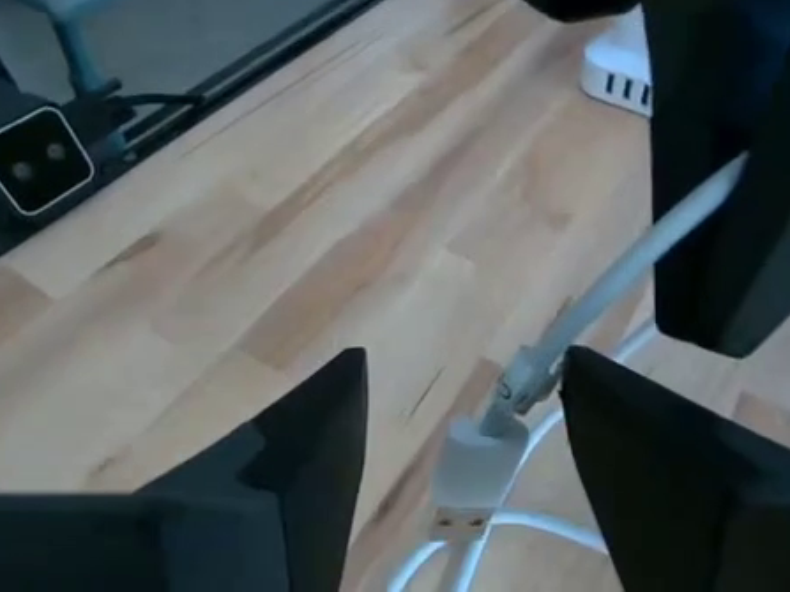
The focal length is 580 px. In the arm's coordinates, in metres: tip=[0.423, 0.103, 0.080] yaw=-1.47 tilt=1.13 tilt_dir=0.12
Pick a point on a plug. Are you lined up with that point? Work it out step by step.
Plug: pixel (472, 476)
Going straight down, the gripper lands at: (467, 543)
Offset right in the image: about -0.002 m
Offset up in the image: about -0.018 m, after correcting for the viewing angle (in raw pixels, the point is above the landing spot)
Image right, in the arm's axes = (cos(yaw), sin(yaw)) = (cos(-1.47), sin(-1.47)) = (0.101, -0.995)
Image up, in the arm's axes = (-sin(yaw), cos(yaw)) = (0.995, 0.101)
Move = offset right * image right + offset up * image up = -0.002 * (0.101, -0.995) + (-0.018) * (0.995, 0.101) = (-0.018, 0.000) m
New position = tip + move = (0.423, 0.103) + (-0.018, 0.000) = (0.405, 0.103) m
Length of the move = sqrt((-0.018)^2 + 0.000^2) = 0.018 m
Lined up (within 0.02 m)? 0.018 < 0.02, so yes
